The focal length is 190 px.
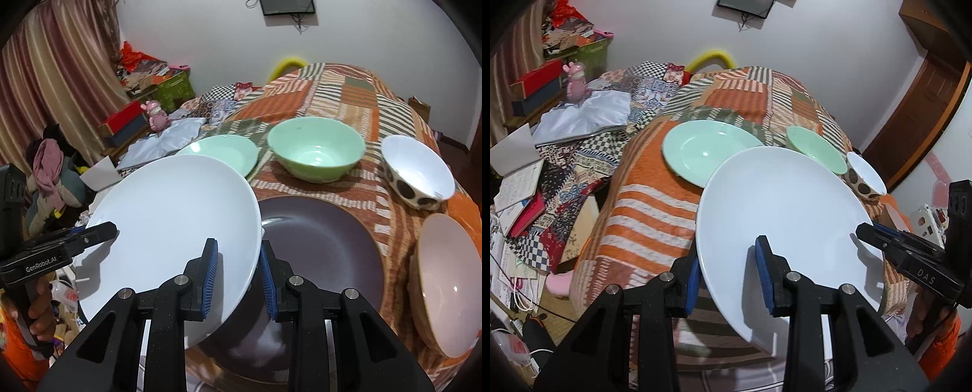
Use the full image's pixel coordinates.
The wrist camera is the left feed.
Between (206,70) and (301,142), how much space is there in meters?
1.650

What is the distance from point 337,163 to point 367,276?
0.183 meters

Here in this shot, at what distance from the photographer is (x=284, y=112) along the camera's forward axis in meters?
0.408

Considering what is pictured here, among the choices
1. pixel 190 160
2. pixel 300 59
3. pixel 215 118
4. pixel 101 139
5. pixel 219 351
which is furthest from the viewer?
pixel 101 139

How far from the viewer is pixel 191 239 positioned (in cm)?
14.5

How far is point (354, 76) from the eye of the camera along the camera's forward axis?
1.508 ft

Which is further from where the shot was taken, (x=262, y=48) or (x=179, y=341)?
(x=262, y=48)

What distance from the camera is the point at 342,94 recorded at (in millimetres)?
416

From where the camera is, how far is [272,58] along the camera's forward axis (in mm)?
1182

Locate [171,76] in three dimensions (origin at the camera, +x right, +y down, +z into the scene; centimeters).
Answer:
(-58.4, -111.5, 134.7)

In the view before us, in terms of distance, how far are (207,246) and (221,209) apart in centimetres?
4.5

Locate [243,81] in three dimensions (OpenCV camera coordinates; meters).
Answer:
(0.070, -1.072, 1.437)

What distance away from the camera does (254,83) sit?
1420mm

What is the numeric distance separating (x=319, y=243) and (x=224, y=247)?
9.7cm

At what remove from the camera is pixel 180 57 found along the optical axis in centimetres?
136.9

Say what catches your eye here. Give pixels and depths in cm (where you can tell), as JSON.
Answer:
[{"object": "dark brown plate", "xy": [325, 241], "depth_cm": 16.4}, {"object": "green bowl", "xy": [316, 150], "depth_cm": 28.5}, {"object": "white spotted bowl", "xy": [418, 171]}, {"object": "beige bowl", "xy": [445, 286]}]

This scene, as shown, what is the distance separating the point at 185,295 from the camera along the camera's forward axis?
69 mm

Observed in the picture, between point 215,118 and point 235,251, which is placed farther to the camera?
point 215,118
